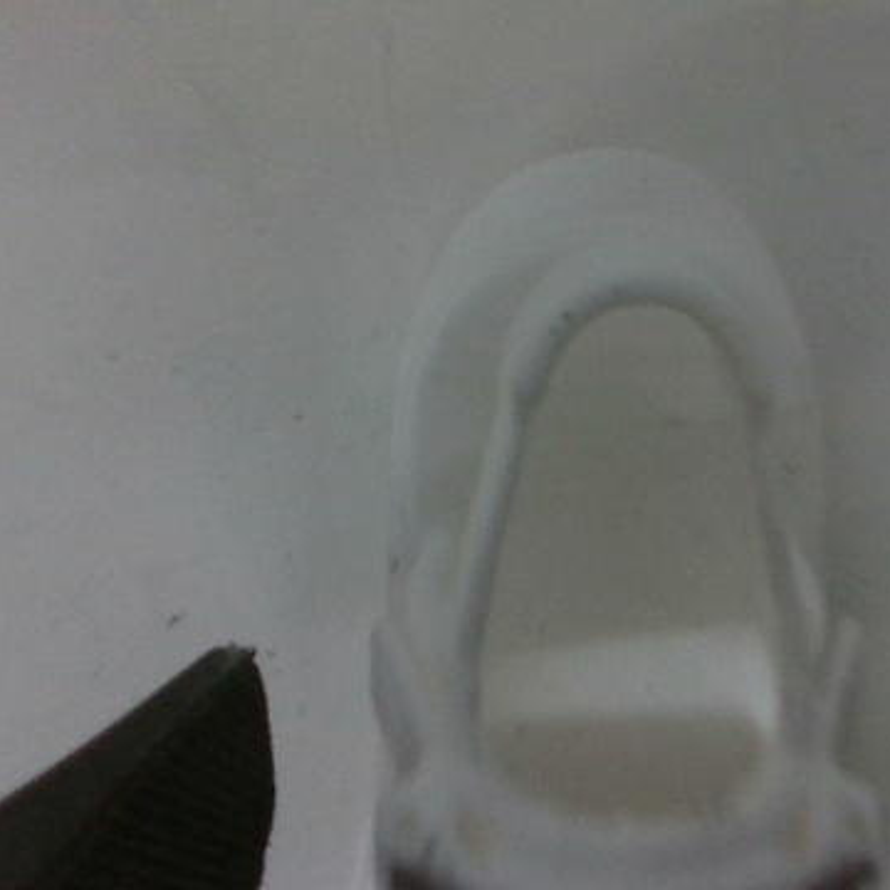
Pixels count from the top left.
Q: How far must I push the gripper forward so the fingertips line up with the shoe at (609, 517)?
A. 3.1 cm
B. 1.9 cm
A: A
